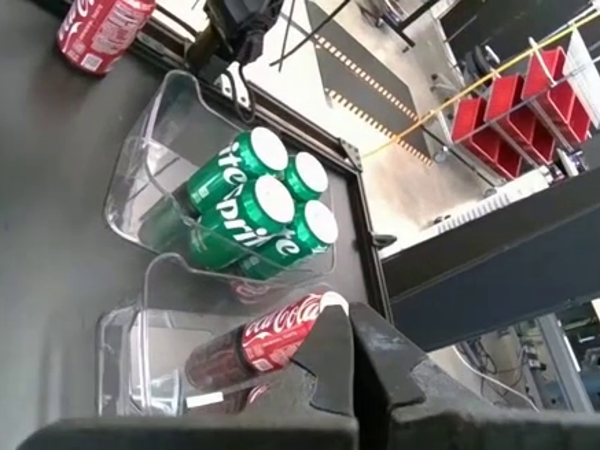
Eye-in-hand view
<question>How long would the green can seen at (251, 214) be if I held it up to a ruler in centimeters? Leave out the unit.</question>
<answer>13.8</answer>
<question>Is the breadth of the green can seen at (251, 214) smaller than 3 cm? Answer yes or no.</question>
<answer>No</answer>
